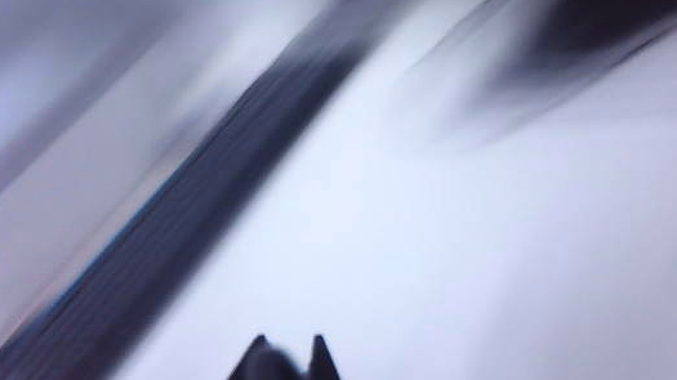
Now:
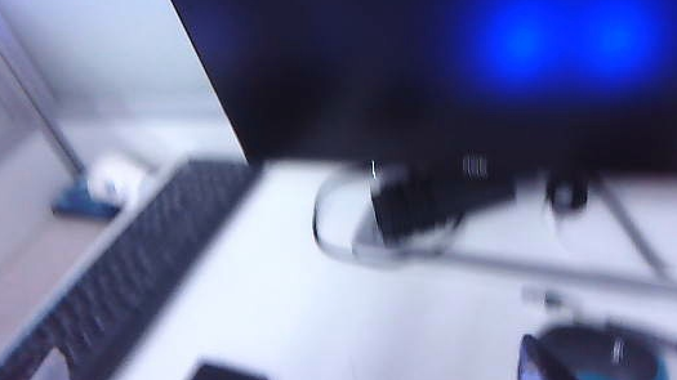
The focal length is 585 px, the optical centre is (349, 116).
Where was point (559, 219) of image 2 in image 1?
out of view
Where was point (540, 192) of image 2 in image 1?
out of view
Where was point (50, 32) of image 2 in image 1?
out of view
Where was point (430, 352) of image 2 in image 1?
[592, 241]
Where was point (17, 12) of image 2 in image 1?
out of view
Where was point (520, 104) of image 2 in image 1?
out of view
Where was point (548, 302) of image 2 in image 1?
out of view
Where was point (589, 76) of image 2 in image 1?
out of view
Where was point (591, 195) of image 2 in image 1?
out of view
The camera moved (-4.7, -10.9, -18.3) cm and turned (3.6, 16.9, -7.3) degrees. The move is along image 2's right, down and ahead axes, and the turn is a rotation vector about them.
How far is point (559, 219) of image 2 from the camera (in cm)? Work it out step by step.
Match in image 1: out of view, so can't triangulate
Depth by eye ≈ 58.4 cm
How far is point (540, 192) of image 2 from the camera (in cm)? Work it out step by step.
Match in image 1: out of view, so can't triangulate
Depth by eye ≈ 62.0 cm
